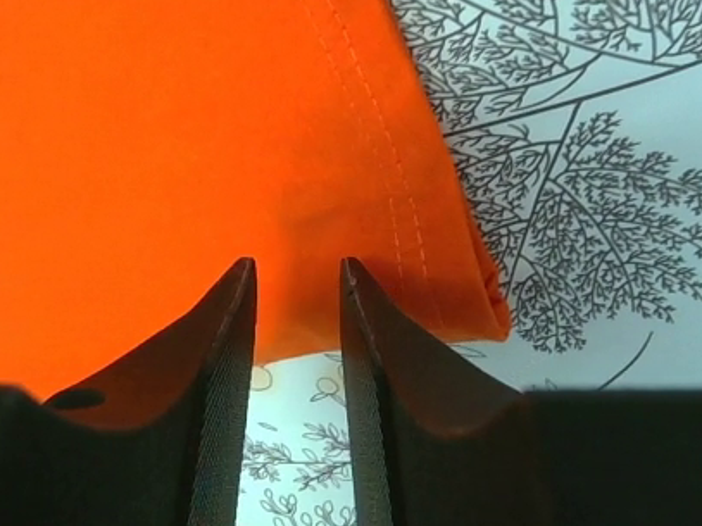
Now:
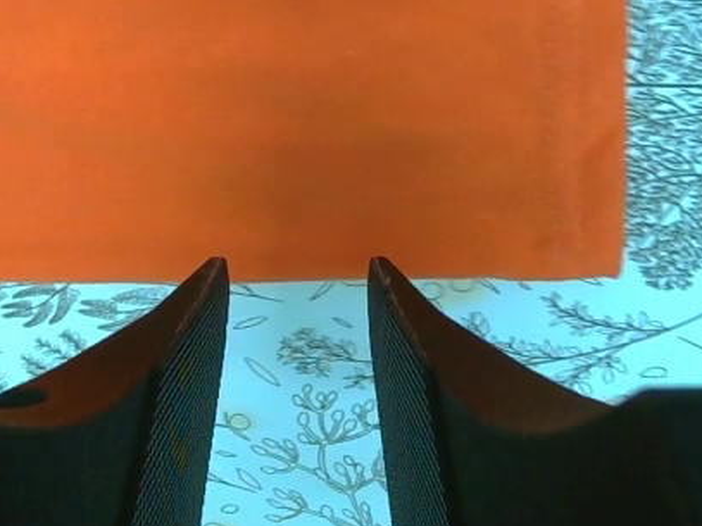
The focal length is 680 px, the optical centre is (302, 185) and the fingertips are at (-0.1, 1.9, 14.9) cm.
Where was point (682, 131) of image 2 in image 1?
[483, 179]
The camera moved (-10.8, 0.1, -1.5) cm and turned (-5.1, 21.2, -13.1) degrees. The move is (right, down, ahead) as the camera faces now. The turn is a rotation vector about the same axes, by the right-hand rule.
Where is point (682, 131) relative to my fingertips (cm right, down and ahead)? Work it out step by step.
In image 1: (483, 179)
Lens distortion: small
Corrected for the turn = (483, 179) rotated by (5.1, -21.2, 13.1) degrees = (233, 131)
Disparity in x = 233 - 682 = -449 px
Pixels from centre = 233 - 302 = -69 px
Depth = (focal length * move right - pixels from centre * move ahead) / disparity = (680 * (-10.8) - (-69) * (-1.5)) / (-449) = (-7344 - 103.5) / (-449) = -7447.5 / (-449) = 16.6 cm
Right of the camera = (x - centre x) * depth / focal length = (682 - 302) * 16.6 / 680 = 9.3 cm
Down from the camera = (y - centre y) * depth / focal length = (131 - 185) * 16.6 / 680 = -1.3 cm
From the fingertips = (right, down, depth) - fingertips = (9.3, -1.3, 16.6) - (-0.1, 1.9, 14.9) = (9.4, -3.2, 1.7) cm
Would the fingertips close on that exact spot? no
